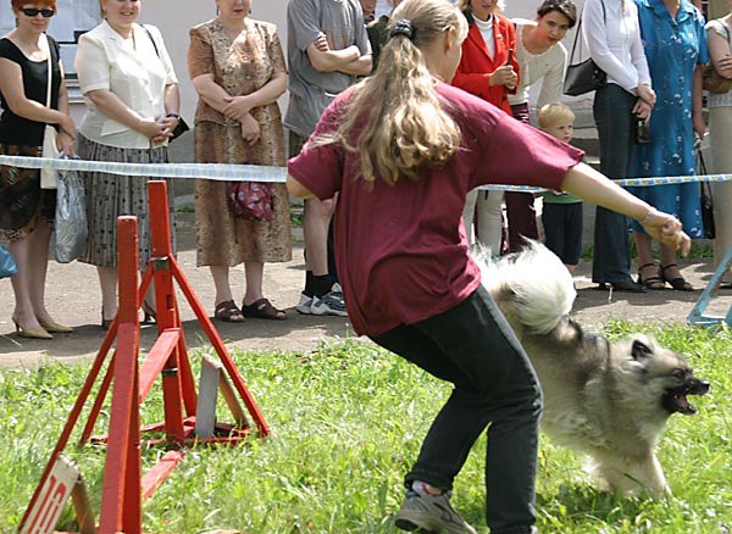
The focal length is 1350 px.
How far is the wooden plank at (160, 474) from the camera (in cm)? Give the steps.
Endpoints: (183, 453), (142, 497)
Actual size ≈ 20.8 cm
Apparent size = √((183 − 142)² + (497 − 453)²) = 60 px
Distance from the camera = focal length × actual size ÷ apparent size = 1350 × 20.8 ÷ 60 = 468.0 cm
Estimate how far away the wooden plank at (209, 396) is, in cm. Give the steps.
Endpoints: (211, 356), (203, 439)
Actual size ≈ 32.2 cm
Apparent size = √((211 − 203)² + (439 − 356)²) = 83 px
Distance from the camera = focal length × actual size ÷ apparent size = 1350 × 32.2 ÷ 83 = 523.7 cm
